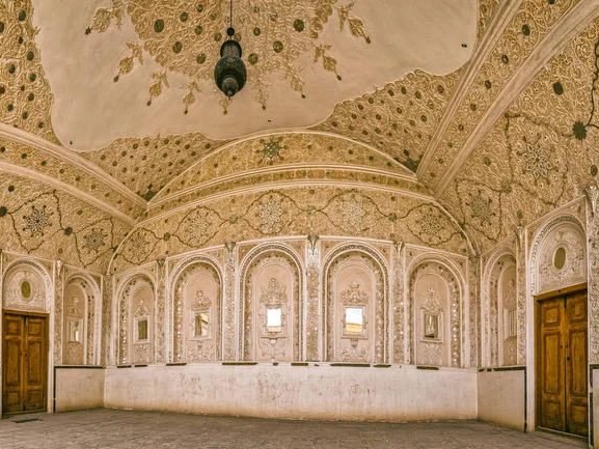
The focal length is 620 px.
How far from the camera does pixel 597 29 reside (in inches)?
244

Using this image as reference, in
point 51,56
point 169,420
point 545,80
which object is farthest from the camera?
point 169,420

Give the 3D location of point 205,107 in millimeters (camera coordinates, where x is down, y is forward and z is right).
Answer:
(-2167, 11360, -1745)

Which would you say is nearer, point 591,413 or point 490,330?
point 591,413

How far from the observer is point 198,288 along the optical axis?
12.9 m

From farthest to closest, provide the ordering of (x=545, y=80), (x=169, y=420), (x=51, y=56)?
(x=169, y=420) > (x=51, y=56) > (x=545, y=80)

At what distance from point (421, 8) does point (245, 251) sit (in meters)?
6.21

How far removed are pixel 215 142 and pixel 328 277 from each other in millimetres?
3697

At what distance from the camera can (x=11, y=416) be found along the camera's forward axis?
11.4 metres

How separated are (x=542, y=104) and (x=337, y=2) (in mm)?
3053

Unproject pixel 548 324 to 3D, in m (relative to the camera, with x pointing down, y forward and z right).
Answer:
(1.49, 9.21, 3.72)

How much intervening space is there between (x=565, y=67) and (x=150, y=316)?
9.84 meters

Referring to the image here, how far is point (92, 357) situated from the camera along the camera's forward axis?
44.3 ft

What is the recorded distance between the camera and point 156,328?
43.0ft

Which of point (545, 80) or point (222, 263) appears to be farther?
point (222, 263)

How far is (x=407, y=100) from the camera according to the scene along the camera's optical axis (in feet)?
33.1

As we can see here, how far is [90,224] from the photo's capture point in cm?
1301

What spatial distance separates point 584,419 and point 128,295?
9.68 metres

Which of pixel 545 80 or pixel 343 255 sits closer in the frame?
pixel 545 80

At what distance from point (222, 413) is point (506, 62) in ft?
26.4

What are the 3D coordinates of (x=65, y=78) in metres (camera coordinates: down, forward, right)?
(-2.19, 9.21, -3.50)

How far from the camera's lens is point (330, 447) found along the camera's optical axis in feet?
25.8

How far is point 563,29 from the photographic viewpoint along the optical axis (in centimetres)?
650
